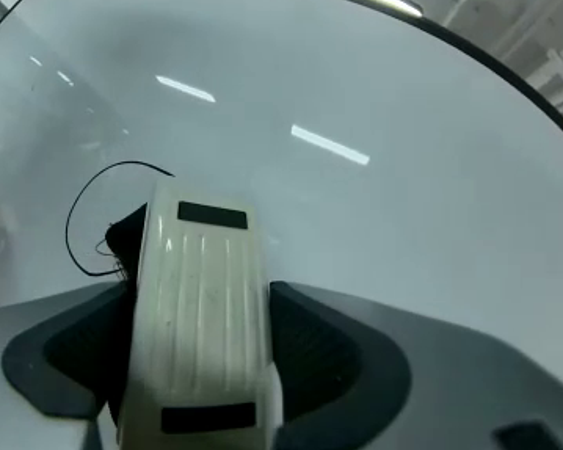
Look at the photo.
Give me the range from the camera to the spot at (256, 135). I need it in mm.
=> 166mm
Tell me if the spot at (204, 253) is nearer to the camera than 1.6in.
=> no
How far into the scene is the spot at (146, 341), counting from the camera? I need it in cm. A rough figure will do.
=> 7cm
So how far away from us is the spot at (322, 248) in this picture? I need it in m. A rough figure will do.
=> 0.16m
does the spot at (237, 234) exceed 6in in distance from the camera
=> no
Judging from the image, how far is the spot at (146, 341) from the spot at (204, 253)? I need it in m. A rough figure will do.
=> 0.04m
